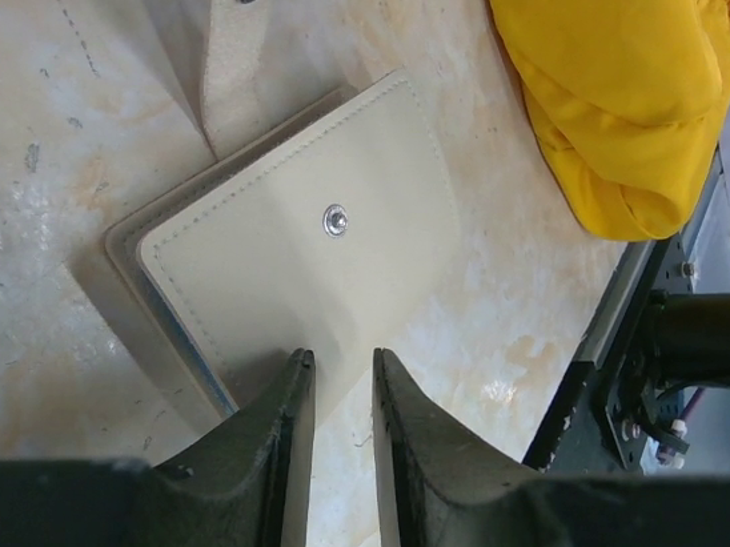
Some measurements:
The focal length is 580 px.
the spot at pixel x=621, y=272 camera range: 16 in
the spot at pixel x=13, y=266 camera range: 5 in
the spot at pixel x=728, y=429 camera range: 23 in
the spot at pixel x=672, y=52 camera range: 9 in
